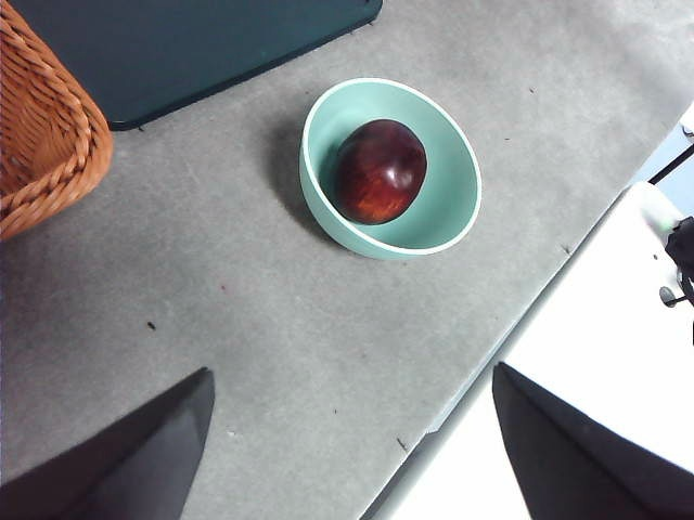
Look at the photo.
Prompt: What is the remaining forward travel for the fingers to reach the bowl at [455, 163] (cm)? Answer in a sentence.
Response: For the fingertips to be even with the bowl at [455, 163], the arm must advance 23.3 centimetres.

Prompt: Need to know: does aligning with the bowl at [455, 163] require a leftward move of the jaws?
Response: no

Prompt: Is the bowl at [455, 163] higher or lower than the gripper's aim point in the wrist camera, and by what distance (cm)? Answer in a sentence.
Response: Measured in the wrist cam image, the bowl at [455, 163]'s vertical distance from the end effector's aim line is 1.6 centimetres up.

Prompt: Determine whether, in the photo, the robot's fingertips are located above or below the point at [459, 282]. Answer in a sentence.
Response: In the photo, the robot's fingertips are below the point at [459, 282].

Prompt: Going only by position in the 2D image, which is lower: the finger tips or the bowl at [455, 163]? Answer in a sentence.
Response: The finger tips are lower in the 2D image.

